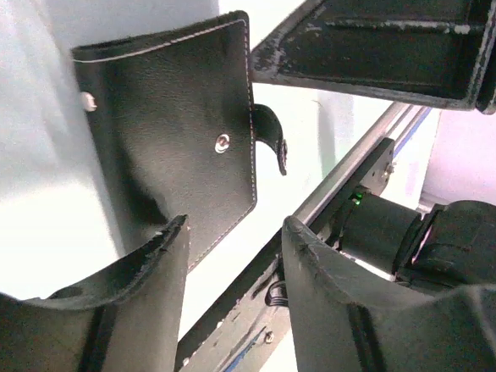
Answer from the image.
(1) How far is the silver snap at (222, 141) from the closed-fingertip point along each camera axis (x right, y down, z forward)? Report x, y, z in cm, measured from the fingertips.
Solution: (-0.6, -3.7, 2.0)
(2) With x right, y down, z forward as the camera axes, give the position of the wallet relative to the gripper's fingertips in cm.
Solution: (-2.3, -4.2, -0.6)
